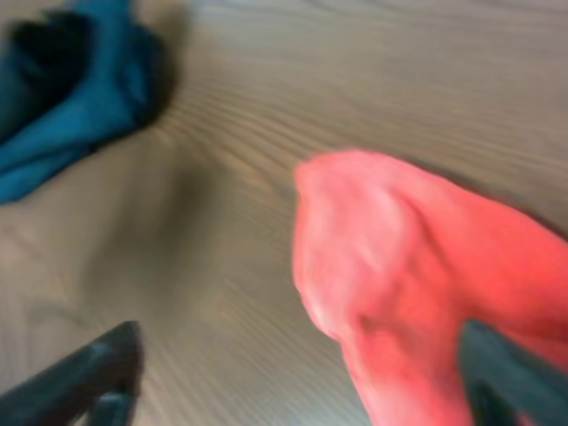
Which side would I find the navy garment seen at (104, 108) on relative to my fingers, left or right?
left
